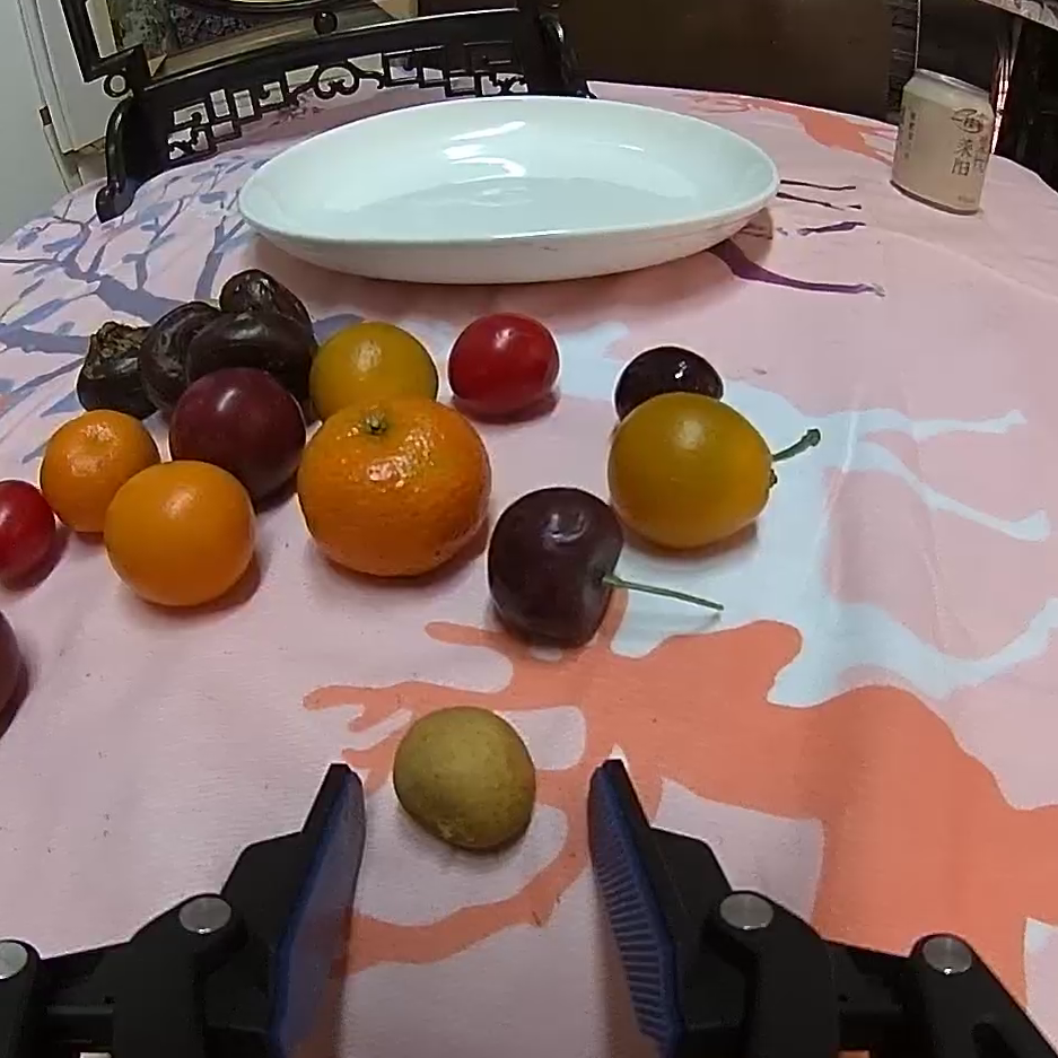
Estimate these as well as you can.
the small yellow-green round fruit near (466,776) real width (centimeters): 2.5
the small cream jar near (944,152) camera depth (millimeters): 286
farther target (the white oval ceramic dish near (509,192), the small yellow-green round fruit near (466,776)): white oval ceramic dish
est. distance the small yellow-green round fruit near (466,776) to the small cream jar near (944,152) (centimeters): 45.7
